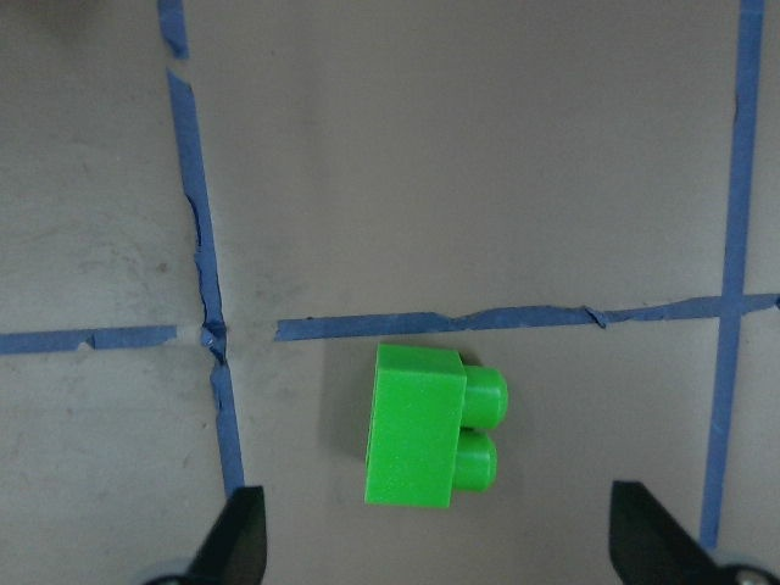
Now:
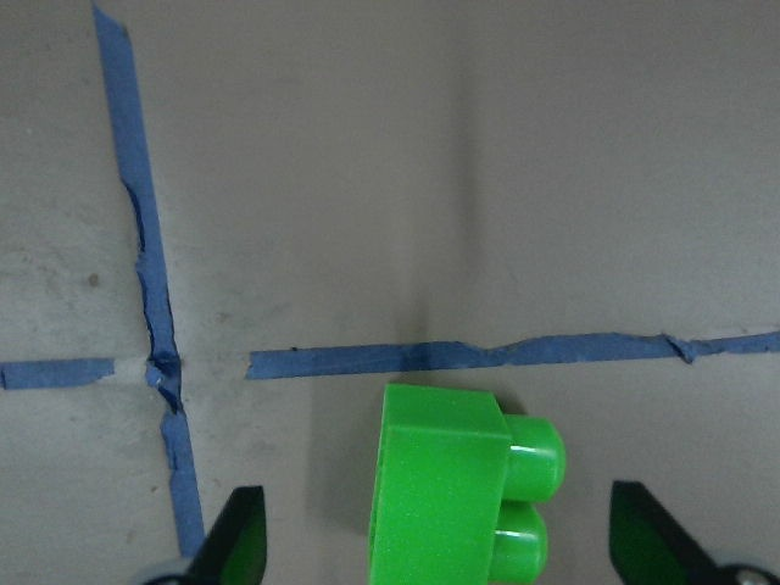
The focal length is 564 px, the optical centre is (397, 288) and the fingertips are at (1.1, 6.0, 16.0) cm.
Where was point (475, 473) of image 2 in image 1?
[441, 405]
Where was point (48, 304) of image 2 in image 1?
[128, 285]
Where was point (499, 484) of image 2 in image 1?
[458, 414]
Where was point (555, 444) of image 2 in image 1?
[500, 386]
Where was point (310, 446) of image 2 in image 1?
[321, 392]
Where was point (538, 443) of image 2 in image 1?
[487, 384]
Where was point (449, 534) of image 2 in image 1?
[423, 451]
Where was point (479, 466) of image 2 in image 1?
[444, 400]
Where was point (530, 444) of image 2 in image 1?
[482, 385]
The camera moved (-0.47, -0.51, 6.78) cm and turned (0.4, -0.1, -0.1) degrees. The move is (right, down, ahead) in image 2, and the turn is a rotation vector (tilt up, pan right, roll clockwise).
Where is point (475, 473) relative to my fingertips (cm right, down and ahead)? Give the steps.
Match in image 1: (441, 405)
Lens distortion: small
Without the rotation = (441, 405) rotated by (-0.4, 0.1, 0.1) degrees = (442, 409)
Disparity in y = 409 - 473 = -64 px
Pixels from centre = 409 - 288 = 121 px
Depth = (focal length · move down - pixels from centre · move ahead) / disparity = (564 · (-0.51) - 121 · 6.78) / (-64) = (-287.64 - 820.38) / (-64) = -1108.02 / (-64) = 17.3 cm
Right of the camera = (x - centre x) · depth / focal length = (475 - 397) · 17.3 / 564 = 2.4 cm
Down from the camera = (y - centre y) · depth / focal length = (473 - 288) · 17.3 / 564 = 5.7 cm
Offset = (right, down, depth) - fingertips = (2.4, 5.7, 17.3) - (1.1, 6.0, 16.0) = (1.3, -0.3, 1.3) cm
Would the fingertips close on that exact spot? maybe
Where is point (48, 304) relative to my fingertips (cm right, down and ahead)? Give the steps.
Match in image 1: (128, 285)
Lens distortion: small
Without the rotation = (128, 285) rotated by (-0.4, 0.1, 0.1) degrees = (129, 288)
Disparity in x = 129 - 48 = 81 px
Pixels from centre = 129 - 397 = -268 px
Depth = (focal length · move right - pixels from centre · move ahead) / disparity = (564 · (-0.47) - (-268) · 6.78) / 81 = (-265.08 - (-1817.04)) / 81 = 1551.96 / 81 = 19.2 cm
Right of the camera = (x - centre x) · depth / focal length = (48 - 397) · 19.2 / 564 = -11.9 cm
Down from the camera = (y - centre y) · depth / focal length = (304 - 288) · 19.2 / 564 = 0.5 cm
Offset = (right, down, depth) - fingertips = (-11.9, 0.5, 19.2) - (1.1, 6.0, 16.0) = (-13.0, -5.5, 3.2) cm
Would the fingertips close on that exact spot? no
